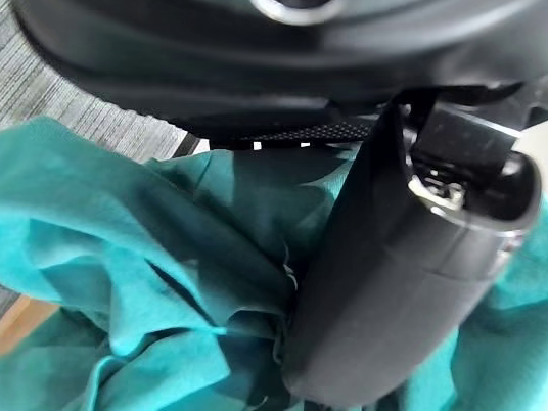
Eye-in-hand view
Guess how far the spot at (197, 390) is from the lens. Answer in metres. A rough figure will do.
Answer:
Depth: 0.08 m.
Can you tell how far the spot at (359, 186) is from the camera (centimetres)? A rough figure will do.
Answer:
7 cm from the camera.
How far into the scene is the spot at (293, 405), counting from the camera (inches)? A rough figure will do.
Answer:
The spot at (293, 405) sits about 3 in away.
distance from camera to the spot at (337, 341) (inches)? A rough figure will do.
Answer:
Roughly 3 in from the viewpoint.
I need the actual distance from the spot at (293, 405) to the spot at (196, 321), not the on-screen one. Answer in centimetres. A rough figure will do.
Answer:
~3 cm
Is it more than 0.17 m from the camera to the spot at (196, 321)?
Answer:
no
